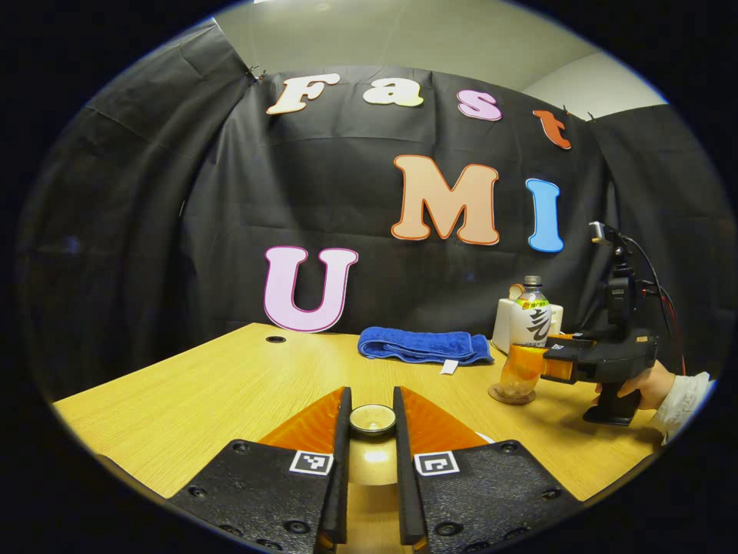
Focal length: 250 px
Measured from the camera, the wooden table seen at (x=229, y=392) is 11.6 in away.
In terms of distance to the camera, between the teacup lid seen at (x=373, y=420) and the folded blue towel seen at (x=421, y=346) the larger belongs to the folded blue towel.
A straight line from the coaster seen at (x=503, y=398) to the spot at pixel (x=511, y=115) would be 44.8 in long.
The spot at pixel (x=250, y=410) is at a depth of 10.3 in.
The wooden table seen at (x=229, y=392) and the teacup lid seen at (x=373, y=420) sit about 12.1 in from each other.
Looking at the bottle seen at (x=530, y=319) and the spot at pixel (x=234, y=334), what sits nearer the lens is the bottle seen at (x=530, y=319).
